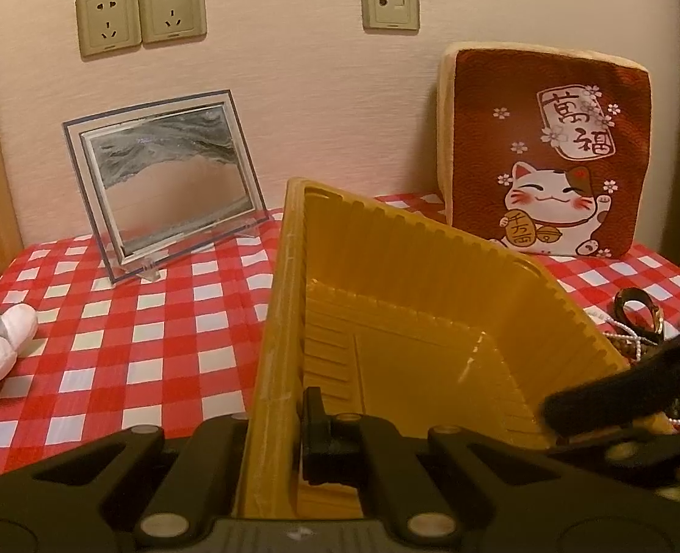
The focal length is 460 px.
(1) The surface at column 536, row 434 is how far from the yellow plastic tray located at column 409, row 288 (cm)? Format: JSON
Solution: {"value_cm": 13.7}
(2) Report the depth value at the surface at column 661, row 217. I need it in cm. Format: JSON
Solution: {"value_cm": 89.3}
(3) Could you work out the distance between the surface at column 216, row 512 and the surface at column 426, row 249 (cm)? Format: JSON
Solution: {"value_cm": 27.4}
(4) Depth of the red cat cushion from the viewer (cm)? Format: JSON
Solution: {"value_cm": 44.2}
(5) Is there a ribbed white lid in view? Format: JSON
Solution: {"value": false}
